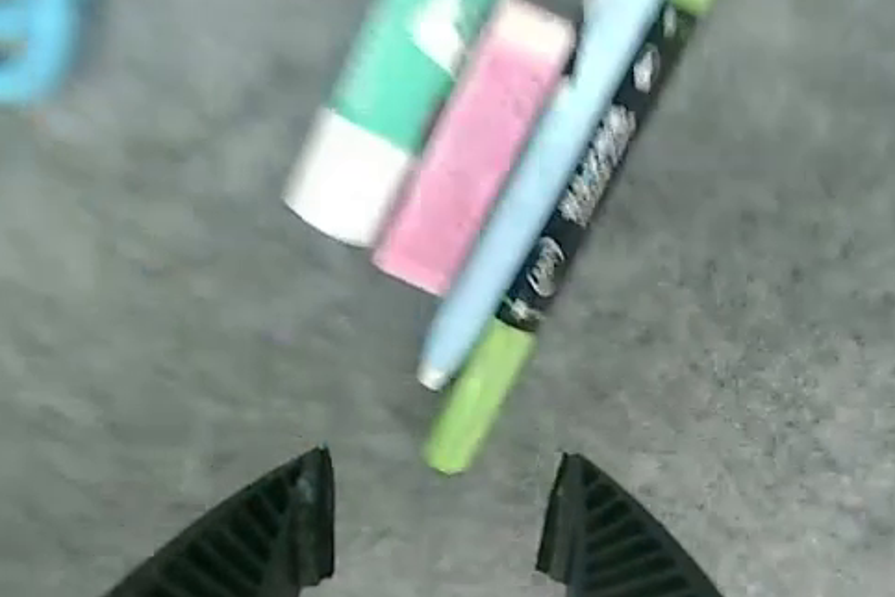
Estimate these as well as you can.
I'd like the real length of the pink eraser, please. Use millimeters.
Estimated 60 mm.
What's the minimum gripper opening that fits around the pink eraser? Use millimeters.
I'd estimate 18 mm.
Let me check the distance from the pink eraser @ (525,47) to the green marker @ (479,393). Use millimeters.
I'd say 78 mm.
